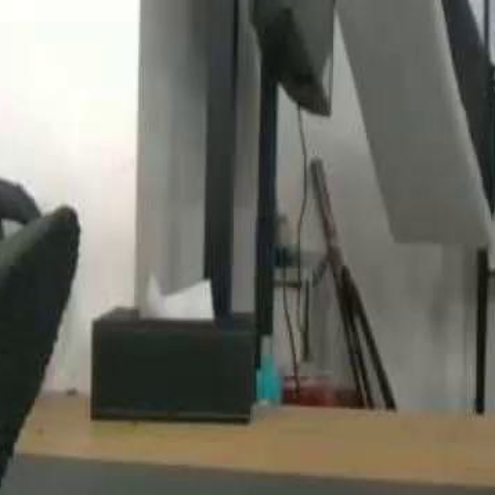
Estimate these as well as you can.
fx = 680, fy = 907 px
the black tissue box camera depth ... 0.847 metres.
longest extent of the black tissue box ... 0.200 metres.
